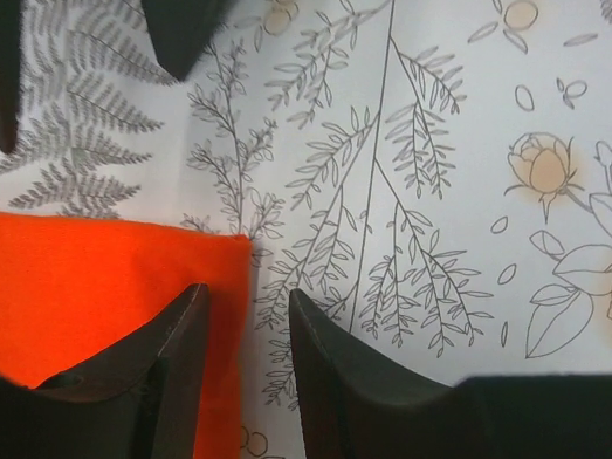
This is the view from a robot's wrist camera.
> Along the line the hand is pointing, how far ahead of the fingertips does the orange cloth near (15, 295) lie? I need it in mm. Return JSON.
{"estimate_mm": 8}
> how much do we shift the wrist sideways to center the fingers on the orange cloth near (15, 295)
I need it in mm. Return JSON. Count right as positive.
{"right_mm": -84}
